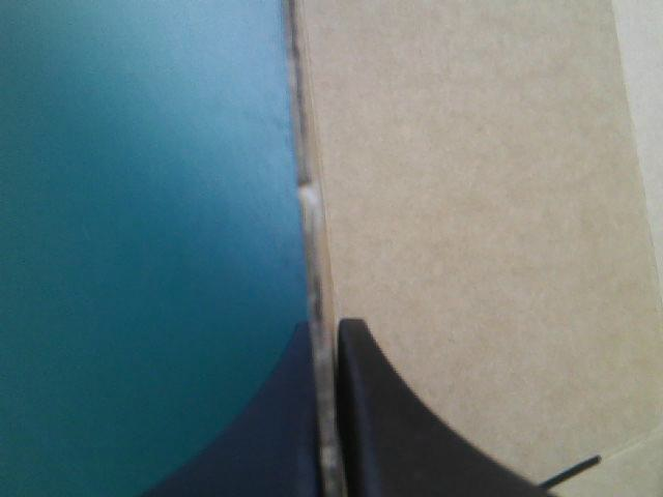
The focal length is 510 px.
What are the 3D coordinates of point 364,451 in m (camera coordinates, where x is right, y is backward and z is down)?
(0.005, -0.069, 0.031)

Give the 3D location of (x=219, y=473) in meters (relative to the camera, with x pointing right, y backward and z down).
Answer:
(-0.013, -0.063, 0.030)

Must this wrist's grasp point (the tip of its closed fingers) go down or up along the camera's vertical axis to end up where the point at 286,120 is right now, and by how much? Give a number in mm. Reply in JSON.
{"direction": "up", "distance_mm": 88}

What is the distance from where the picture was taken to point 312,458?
0.068 m

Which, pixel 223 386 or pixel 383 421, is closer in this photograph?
pixel 383 421

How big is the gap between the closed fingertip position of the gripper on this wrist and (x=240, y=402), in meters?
0.160

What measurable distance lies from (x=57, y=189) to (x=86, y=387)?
10.8 centimetres

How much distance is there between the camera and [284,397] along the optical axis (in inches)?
3.29

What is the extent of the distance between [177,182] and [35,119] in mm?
92

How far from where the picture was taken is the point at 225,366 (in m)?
0.265

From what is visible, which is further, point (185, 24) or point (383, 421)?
point (185, 24)

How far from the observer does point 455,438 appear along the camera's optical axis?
0.070 m

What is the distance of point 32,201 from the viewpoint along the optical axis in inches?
11.27

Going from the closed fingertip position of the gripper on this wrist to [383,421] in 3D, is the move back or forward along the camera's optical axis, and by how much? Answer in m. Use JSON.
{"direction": "back", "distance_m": 0.045}

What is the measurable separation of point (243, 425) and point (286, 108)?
0.228 meters

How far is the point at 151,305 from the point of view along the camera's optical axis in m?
0.272

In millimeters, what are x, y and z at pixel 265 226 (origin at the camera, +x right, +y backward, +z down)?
(-33, -274, 2)

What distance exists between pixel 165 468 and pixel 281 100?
7.91 inches

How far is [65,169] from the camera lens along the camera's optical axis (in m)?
0.288

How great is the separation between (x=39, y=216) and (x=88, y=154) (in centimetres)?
4.3

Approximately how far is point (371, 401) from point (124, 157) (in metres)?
0.247

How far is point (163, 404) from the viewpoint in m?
0.265

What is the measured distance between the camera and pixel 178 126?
0.941 ft

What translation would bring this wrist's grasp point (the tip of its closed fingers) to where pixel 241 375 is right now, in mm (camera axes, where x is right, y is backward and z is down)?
(-45, -144, 47)

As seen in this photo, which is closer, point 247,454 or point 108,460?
point 247,454
